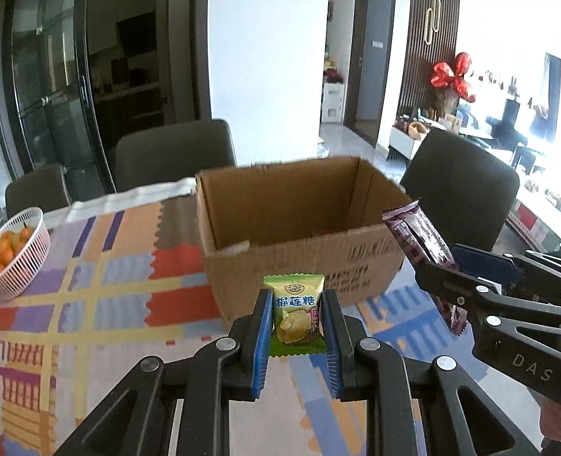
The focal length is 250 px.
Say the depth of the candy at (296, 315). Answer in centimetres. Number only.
10.9
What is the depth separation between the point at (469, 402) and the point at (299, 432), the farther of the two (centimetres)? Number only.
16.2
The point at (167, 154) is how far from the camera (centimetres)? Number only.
67.0
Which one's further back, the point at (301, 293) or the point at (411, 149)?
point at (411, 149)
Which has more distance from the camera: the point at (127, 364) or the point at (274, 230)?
point at (274, 230)
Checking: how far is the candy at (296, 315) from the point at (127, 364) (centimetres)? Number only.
29.1
